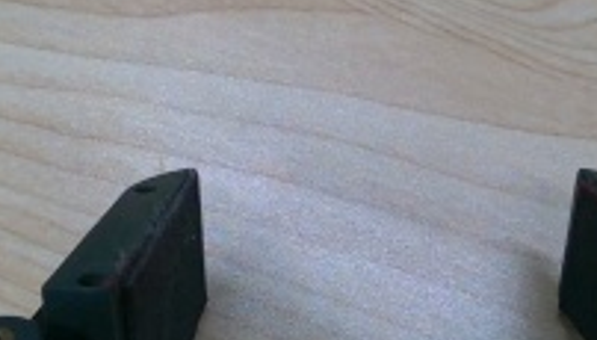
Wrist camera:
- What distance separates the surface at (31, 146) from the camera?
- 0.127 m.
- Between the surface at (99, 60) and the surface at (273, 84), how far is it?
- 0.037 m.
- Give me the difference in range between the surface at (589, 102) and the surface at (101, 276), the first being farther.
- 0.061 m.
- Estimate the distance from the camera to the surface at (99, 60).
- 0.137 m.
